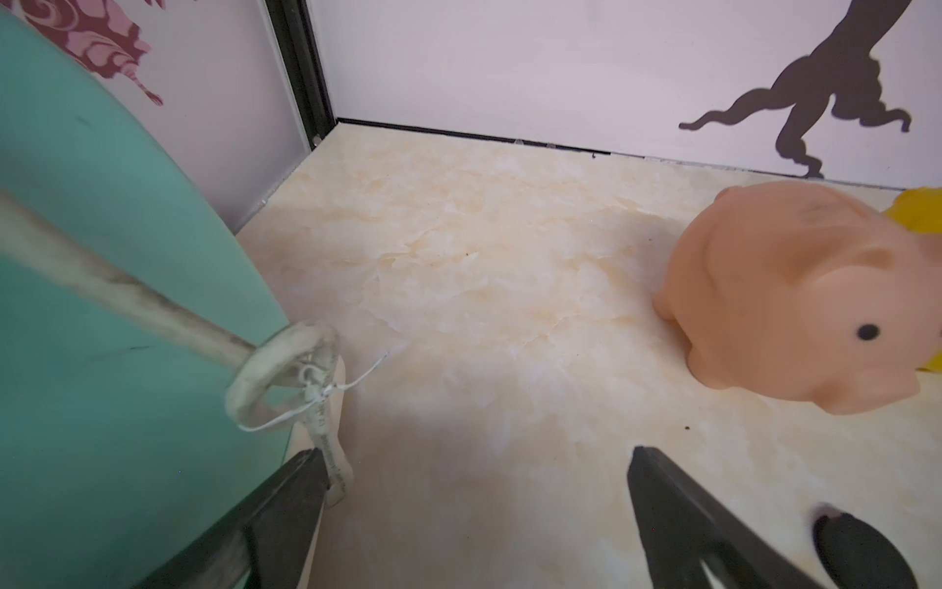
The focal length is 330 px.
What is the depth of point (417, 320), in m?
0.227
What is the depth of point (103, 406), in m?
0.071
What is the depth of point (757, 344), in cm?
16.1
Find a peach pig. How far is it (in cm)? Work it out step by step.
Position in the image: (795, 300)
Endpoints: (781, 399), (826, 188)
Size in the image = √((826 − 781)² + (399 − 188)²) = 216 px
True size ≈ 10.1 cm
Distance from the camera = focal length × true size / size in the image = 330 × 10.1 / 216 = 15.4 cm
